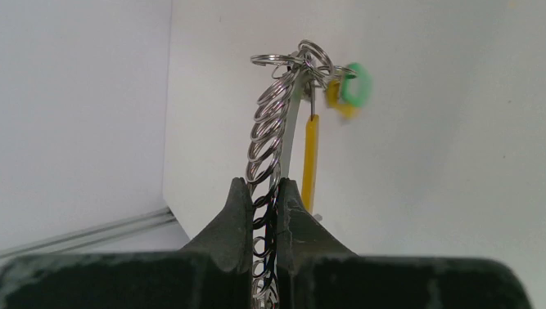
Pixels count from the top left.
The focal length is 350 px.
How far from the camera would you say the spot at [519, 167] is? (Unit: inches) 9.1 inches
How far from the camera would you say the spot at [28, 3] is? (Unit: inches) 19.7 inches
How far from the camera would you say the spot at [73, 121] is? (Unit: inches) 24.5 inches
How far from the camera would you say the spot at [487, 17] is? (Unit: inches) 9.1 inches
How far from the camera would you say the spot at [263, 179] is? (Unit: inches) 5.1 inches
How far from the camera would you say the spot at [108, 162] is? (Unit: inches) 27.6 inches
